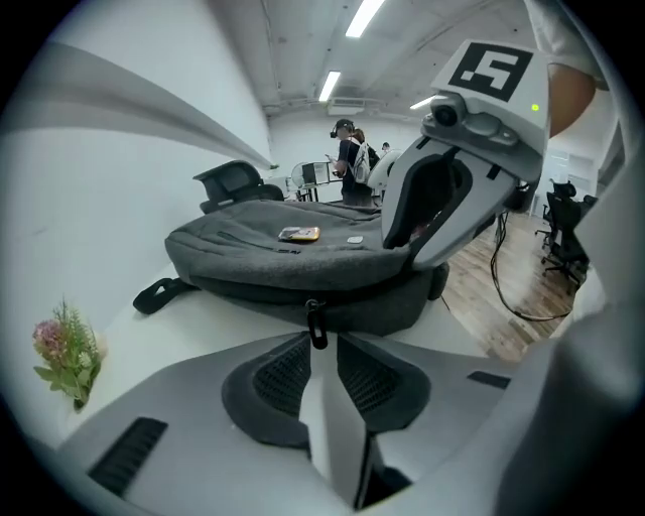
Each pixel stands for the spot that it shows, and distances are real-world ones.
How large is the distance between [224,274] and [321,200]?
446.4 cm

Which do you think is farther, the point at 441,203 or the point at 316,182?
the point at 316,182

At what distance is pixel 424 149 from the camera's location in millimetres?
102

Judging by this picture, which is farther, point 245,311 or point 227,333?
point 245,311

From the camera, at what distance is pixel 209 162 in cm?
92.8

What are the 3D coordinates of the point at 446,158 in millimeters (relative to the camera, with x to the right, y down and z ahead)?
(101, -81, 90)

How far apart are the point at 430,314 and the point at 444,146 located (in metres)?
0.157

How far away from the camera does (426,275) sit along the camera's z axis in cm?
11.5

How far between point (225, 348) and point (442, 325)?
8.85 inches

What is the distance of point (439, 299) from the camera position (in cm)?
14.7

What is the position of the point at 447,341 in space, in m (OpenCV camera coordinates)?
(0.116, 0.078, 0.107)

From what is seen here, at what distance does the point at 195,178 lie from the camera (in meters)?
0.537

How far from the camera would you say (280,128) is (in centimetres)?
346.9

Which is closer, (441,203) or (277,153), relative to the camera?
(441,203)

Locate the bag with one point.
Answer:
[301, 256]

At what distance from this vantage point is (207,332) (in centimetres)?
14.7

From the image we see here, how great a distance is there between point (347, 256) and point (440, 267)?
10.8 centimetres

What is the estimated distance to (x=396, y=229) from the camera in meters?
0.113
